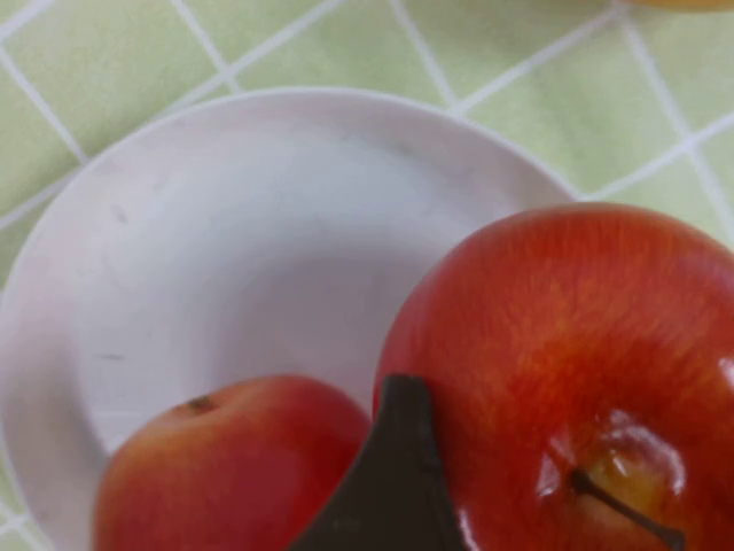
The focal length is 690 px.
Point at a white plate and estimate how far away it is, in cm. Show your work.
Position in the image: (254, 235)
Edges: (178, 115), (310, 373)
Apparent span = √((310 - 178)² + (373 - 115)²) = 290 px
Physical span ≈ 8.1 cm
Distance from the camera = focal length · physical span / apparent span = 690 · 8.1 / 290 = 19.3 cm
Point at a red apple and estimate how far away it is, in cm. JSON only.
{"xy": [569, 338], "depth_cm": 10.0}
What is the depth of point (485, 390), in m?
0.100
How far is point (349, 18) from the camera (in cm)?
18.0
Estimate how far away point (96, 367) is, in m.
0.207
